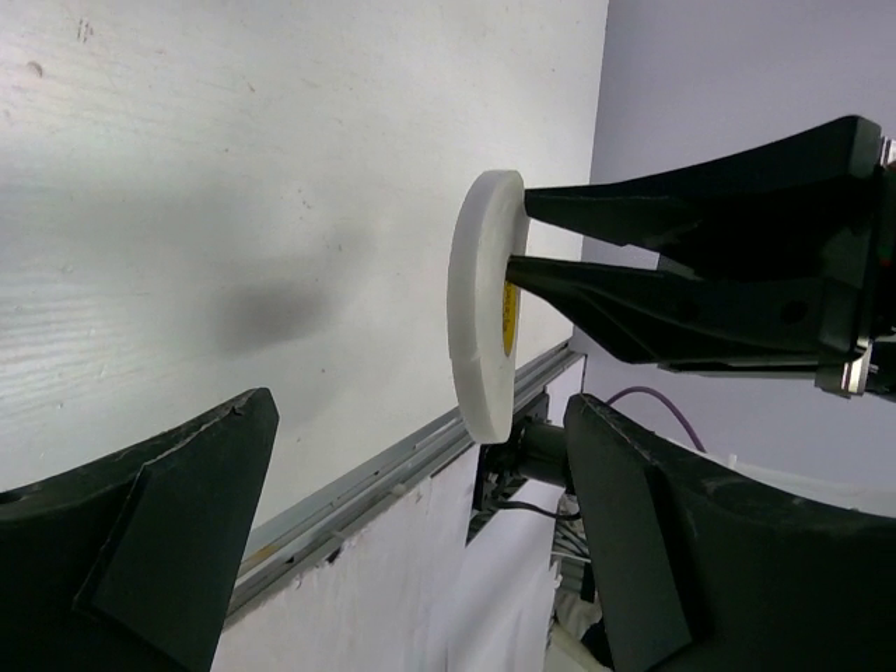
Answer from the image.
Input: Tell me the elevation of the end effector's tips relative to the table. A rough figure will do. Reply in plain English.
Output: The tips are 113 mm up.
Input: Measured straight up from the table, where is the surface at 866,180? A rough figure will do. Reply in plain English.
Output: Its height is 214 mm.
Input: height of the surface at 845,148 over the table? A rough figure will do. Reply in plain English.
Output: Its height is 207 mm.
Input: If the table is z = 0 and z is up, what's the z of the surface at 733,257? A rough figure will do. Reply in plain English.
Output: It's 183 mm up.
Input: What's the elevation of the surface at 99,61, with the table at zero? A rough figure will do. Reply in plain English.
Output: It's 0 mm up.
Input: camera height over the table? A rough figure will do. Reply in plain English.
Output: The camera is at 183 mm.
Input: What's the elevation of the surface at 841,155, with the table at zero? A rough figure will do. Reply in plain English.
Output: It's 207 mm up.
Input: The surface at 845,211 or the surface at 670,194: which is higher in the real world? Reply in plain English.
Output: The surface at 845,211 is higher.
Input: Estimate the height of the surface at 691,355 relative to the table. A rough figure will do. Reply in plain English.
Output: It's 175 mm up.
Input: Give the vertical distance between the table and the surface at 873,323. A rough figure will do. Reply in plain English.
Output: It's 223 mm up.
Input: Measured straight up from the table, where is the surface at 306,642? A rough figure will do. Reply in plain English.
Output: Its height is 0 mm.
